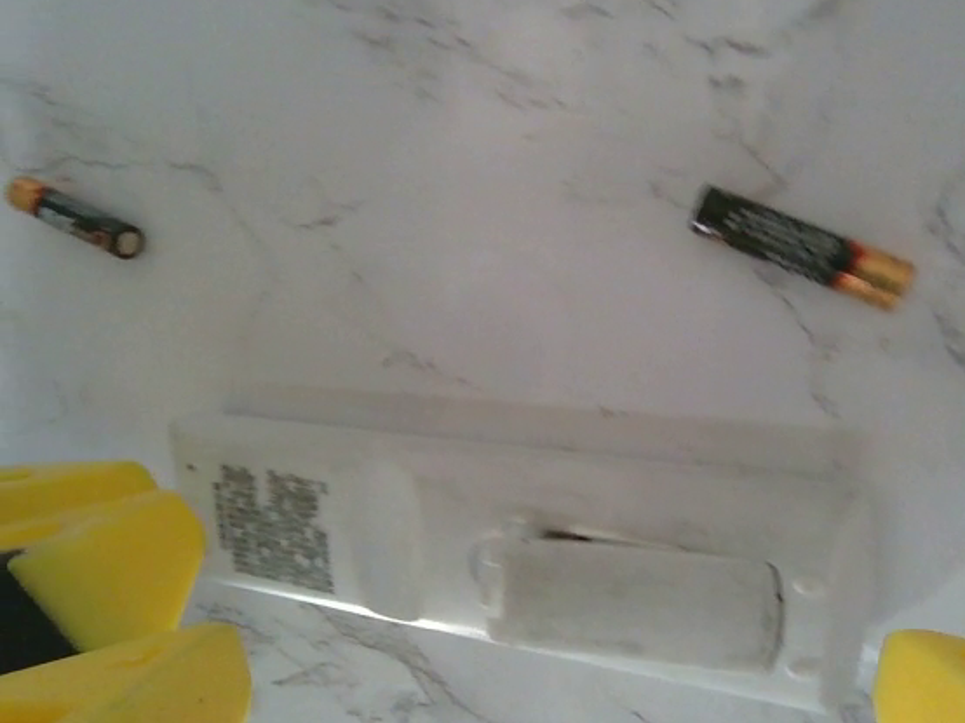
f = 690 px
How far does the remote control at (523, 549) sit to either side of the jaws in mm?
I'd say 9 millimeters to the left.
Would the hand remain short of the remote control at (523, 549) following a 75 millimeters forward move along its axis? Answer yes or no.
no
